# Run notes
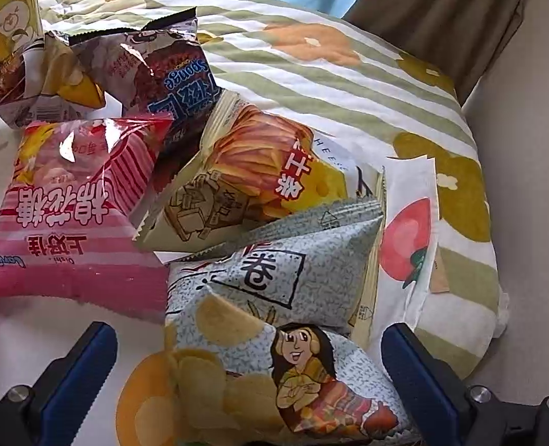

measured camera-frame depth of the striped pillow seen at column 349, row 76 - 68 centimeters.
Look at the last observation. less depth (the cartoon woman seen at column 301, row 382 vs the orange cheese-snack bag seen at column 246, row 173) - The cartoon woman.
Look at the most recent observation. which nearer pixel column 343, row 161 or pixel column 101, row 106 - Pixel column 343, row 161.
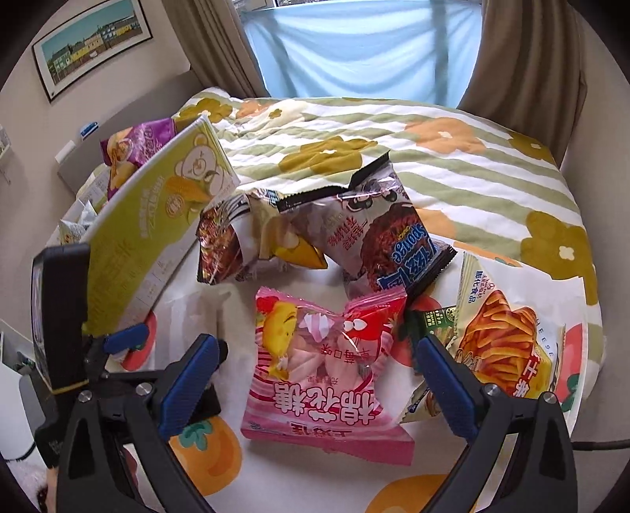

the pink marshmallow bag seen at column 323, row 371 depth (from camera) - 12 centimeters.
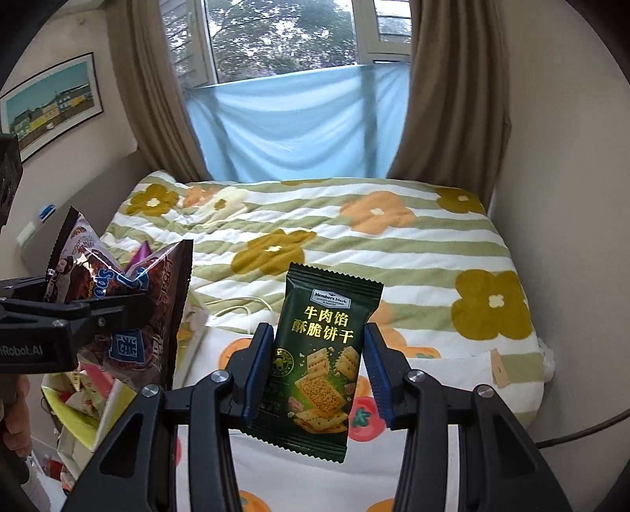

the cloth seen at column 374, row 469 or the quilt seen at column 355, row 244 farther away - The quilt.
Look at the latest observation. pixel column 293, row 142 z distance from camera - 121 centimeters.
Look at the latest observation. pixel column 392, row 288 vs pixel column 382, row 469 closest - Pixel column 382, row 469.
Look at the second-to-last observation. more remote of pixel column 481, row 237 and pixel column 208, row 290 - Pixel column 481, row 237.
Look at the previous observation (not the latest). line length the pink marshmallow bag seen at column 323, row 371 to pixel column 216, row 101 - 136 centimeters.
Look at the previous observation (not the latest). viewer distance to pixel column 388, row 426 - 10 centimeters.
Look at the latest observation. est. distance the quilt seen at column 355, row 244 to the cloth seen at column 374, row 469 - 62 centimeters.
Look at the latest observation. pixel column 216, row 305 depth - 63 centimeters.
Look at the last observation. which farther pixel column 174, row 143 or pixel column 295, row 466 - Pixel column 174, row 143.
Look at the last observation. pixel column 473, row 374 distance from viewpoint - 24 centimeters.
